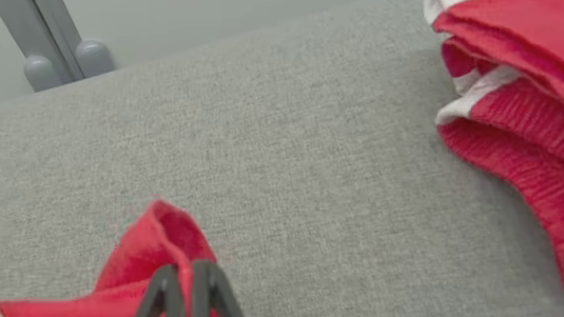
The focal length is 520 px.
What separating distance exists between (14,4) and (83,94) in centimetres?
32.2

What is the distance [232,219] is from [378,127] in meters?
0.078

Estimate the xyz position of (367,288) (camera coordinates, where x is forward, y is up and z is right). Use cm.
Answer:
(19.1, -4.6, 3.0)

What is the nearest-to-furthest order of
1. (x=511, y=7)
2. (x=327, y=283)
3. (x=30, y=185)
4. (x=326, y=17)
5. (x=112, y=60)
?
(x=327, y=283), (x=511, y=7), (x=30, y=185), (x=326, y=17), (x=112, y=60)

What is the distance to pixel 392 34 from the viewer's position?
30.2 centimetres

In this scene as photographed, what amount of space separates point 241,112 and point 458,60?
0.319 feet

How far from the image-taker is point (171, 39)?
2.050ft

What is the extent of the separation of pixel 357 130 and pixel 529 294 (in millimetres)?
99

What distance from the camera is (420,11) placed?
313mm

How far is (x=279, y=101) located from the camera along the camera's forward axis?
274 mm

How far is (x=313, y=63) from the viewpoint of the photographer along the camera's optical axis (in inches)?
11.66

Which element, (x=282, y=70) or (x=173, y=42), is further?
(x=173, y=42)

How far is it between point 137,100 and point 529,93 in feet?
0.636

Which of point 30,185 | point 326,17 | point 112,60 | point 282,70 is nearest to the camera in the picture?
point 30,185

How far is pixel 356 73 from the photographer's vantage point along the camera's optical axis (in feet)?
0.924

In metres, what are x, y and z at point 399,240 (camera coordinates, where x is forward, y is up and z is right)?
(0.205, -0.031, 0.043)

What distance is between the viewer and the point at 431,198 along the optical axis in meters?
0.217

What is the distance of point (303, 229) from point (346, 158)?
0.042 meters

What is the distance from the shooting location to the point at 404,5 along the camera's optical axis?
320 millimetres

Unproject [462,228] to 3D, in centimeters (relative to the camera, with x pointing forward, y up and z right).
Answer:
(20.6, -2.6, 6.4)

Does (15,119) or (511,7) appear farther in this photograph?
(15,119)

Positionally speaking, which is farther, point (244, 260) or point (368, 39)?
point (368, 39)

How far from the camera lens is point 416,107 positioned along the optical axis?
256 mm
